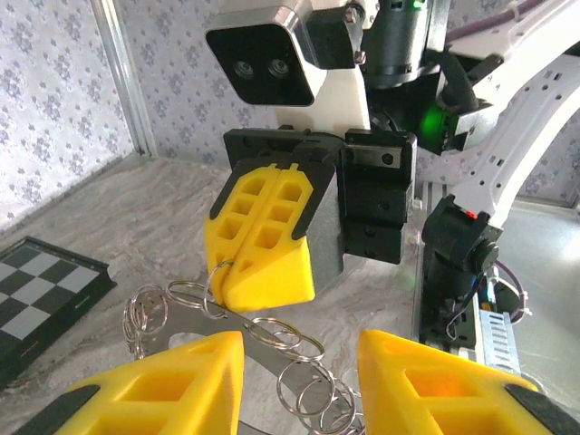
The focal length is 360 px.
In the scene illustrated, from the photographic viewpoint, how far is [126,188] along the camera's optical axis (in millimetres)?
772

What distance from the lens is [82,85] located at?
0.77m

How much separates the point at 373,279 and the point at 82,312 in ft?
1.39

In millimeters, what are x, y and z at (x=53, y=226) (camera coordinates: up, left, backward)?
(-15, 457, -666)

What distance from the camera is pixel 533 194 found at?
0.72 metres

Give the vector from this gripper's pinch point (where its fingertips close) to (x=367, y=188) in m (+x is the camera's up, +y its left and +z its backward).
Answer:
(0.049, -0.035, -0.083)

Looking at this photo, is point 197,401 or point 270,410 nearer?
point 197,401

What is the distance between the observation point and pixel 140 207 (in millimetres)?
710

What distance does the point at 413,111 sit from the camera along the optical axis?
0.860ft

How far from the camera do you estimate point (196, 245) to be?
24.32 inches

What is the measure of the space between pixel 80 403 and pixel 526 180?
2.723 feet

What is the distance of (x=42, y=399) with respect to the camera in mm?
404

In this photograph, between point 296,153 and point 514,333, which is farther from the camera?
point 514,333

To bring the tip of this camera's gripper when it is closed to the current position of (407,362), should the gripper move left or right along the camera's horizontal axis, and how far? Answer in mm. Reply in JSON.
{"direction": "right", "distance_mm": 22}

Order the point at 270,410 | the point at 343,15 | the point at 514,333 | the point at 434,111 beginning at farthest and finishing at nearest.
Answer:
1. the point at 514,333
2. the point at 270,410
3. the point at 434,111
4. the point at 343,15

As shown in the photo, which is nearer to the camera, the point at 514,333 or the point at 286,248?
the point at 286,248

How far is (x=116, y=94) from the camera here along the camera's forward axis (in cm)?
86.7

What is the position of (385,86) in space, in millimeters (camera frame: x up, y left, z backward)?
(79, -55, -213)

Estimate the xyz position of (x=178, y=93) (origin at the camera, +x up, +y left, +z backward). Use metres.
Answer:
(0.302, 0.282, -0.859)

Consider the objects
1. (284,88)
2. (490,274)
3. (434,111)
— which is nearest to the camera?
(284,88)

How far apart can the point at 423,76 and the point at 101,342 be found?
1.591 feet

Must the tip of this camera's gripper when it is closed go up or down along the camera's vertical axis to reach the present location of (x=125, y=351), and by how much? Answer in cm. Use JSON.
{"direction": "down", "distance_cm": 13.6}

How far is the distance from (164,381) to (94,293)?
51.2cm

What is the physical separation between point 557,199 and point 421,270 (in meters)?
0.38

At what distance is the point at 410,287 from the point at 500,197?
7.57 inches

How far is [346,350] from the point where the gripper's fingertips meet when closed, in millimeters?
389

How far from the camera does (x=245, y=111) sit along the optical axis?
83.0 cm
